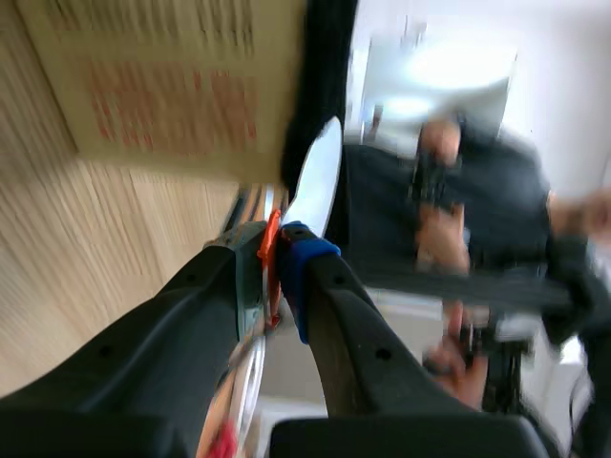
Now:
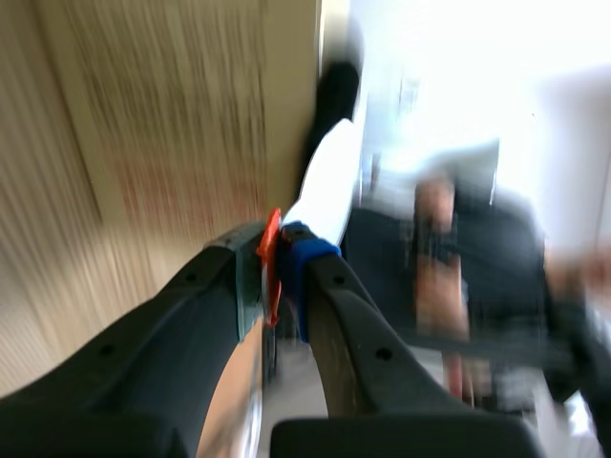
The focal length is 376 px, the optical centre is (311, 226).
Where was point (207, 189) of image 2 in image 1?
[185, 92]
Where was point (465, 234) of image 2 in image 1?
[468, 179]
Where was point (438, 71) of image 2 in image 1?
[447, 4]
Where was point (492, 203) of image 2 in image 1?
[498, 146]
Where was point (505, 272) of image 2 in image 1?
[508, 217]
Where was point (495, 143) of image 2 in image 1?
[505, 81]
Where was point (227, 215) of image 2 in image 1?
[211, 125]
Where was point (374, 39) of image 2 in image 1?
out of view
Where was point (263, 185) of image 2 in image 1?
[251, 84]
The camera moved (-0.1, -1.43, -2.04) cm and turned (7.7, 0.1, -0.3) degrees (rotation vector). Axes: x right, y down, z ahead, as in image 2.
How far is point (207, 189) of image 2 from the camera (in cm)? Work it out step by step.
Same point in image 1: (185, 92)
Lens distortion: small
Corrected for the turn = (185, 92) rotated by (-7.7, -0.1, 0.3) degrees = (190, 146)
Disparity in y = 146 - 189 = -43 px
Pixels from centre = 146 - 226 = -80 px
Depth = (focal length · move down - pixels from centre · move ahead) / disparity = (376 · (-1.43) - (-80) · (-2.04)) / (-43) = (-537.68 - 163.2) / (-43) = -700.88 / (-43) = 16.3 cm
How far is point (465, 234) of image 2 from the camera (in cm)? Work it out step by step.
Same point in image 1: (468, 179)
Lens distortion: small
Corrected for the turn = (468, 179) rotated by (-7.7, -0.1, 0.3) degrees = (466, 231)
Disparity in y = 231 - 234 = -3 px, too small to triangulate
Depth ≈ 103.8 cm
